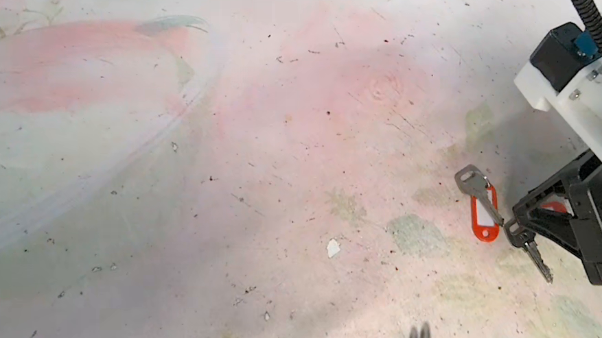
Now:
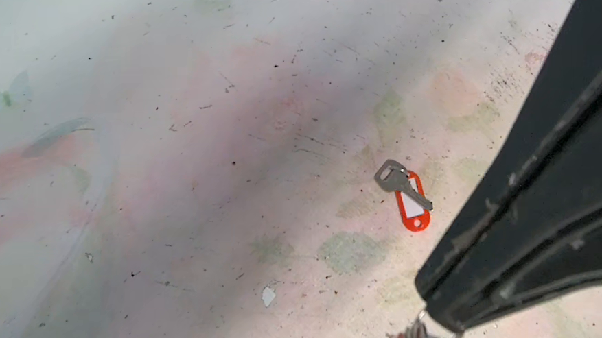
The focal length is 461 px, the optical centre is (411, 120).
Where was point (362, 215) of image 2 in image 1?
[436, 207]
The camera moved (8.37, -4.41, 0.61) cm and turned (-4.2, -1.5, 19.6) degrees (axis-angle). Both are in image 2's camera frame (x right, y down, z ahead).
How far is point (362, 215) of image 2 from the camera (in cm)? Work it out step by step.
Match in image 1: (436, 207)
Lens distortion: small, but non-square pixels can throw off triangulation
Estimated depth ≈ 36.7 cm
